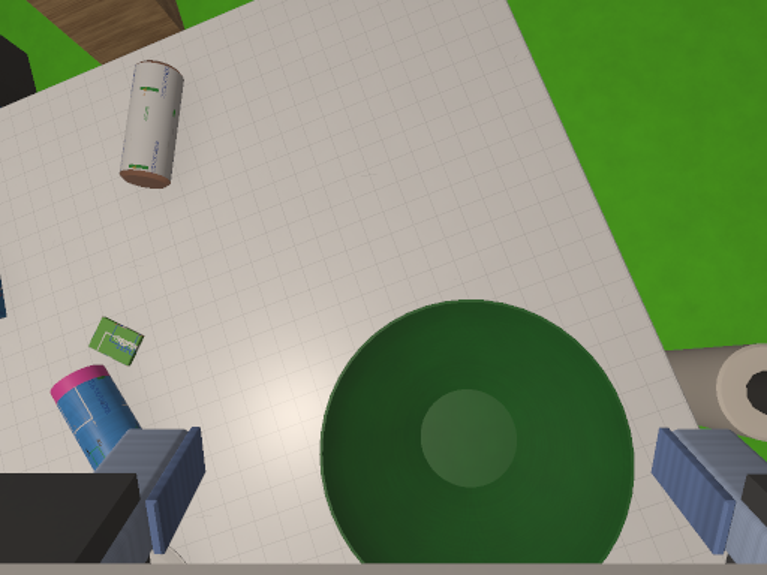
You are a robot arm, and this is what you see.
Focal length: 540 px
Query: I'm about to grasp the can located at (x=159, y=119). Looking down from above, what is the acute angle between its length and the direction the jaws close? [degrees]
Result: 86
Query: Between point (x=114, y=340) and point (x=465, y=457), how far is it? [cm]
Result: 40.4
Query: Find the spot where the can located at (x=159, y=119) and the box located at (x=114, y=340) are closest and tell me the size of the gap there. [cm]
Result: 15.4
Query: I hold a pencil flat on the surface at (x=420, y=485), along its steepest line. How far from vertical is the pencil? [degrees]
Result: 45
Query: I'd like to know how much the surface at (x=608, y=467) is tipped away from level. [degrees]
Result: 58
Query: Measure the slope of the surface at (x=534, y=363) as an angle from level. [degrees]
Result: 50
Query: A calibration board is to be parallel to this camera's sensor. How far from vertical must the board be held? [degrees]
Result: 79
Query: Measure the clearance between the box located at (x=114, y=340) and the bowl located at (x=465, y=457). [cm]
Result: 26.3
